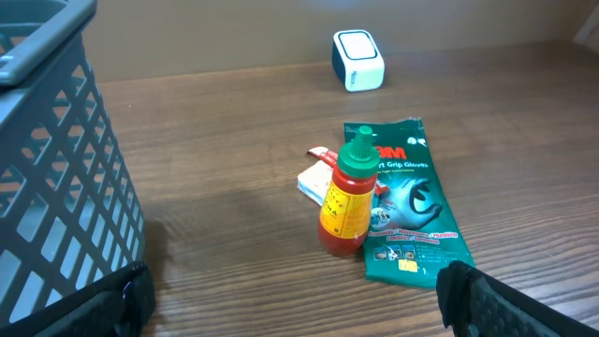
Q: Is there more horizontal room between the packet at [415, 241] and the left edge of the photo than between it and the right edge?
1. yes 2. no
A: 1. yes
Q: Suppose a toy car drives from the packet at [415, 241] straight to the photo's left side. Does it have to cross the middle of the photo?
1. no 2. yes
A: 2. yes
